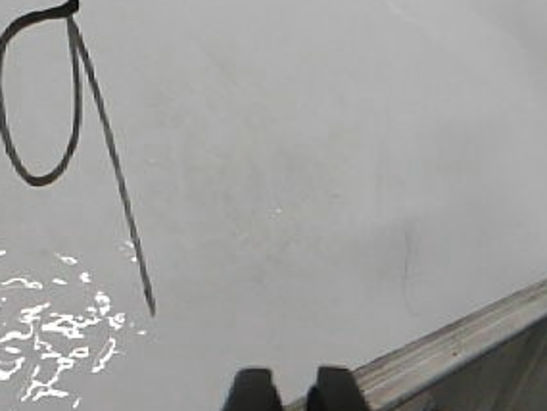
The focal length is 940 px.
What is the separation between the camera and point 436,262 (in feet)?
1.48

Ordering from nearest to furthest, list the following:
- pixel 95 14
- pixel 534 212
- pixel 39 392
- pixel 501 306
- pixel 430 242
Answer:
pixel 39 392 < pixel 95 14 < pixel 430 242 < pixel 501 306 < pixel 534 212

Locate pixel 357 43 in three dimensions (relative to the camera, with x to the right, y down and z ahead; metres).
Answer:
(0.039, -0.075, 0.431)

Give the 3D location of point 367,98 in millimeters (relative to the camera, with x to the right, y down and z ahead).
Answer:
(43, -49, 428)

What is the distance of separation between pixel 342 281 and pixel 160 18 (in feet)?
0.43

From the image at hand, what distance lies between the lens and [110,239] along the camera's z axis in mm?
295

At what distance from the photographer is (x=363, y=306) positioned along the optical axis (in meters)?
0.40

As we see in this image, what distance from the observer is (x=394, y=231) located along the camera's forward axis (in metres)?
0.43

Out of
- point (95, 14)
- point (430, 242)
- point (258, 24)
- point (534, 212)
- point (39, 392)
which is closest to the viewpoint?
point (39, 392)

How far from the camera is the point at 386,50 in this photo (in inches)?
17.74

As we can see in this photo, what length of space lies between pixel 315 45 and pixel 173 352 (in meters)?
0.16

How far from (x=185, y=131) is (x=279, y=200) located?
5.4cm

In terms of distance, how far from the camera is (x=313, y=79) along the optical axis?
0.40 m

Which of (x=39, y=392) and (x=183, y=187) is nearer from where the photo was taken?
(x=39, y=392)

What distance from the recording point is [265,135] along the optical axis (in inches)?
14.33

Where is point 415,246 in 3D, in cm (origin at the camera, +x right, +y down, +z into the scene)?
(6.6, 1.9, 43.8)

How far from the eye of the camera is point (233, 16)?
14.22 inches

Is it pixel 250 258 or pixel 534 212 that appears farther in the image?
pixel 534 212

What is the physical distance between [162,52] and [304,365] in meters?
0.13

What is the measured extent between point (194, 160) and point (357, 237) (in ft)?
0.33

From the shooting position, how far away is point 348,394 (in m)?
0.10

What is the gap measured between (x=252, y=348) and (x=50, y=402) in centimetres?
8.7

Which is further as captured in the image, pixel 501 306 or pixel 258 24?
pixel 501 306
